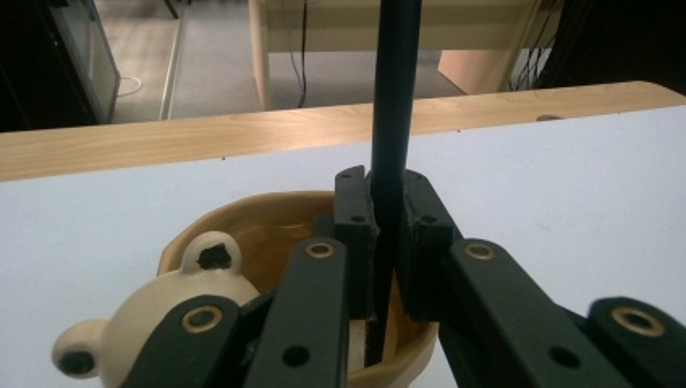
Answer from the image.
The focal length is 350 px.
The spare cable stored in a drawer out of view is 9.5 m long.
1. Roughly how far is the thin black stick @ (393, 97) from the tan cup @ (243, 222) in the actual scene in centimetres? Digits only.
6.3
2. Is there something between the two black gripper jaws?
Yes, a long dark stick is between the jaws.
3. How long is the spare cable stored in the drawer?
9.5 m
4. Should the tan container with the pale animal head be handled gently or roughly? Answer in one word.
Gently
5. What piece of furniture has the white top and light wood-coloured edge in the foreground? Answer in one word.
Table
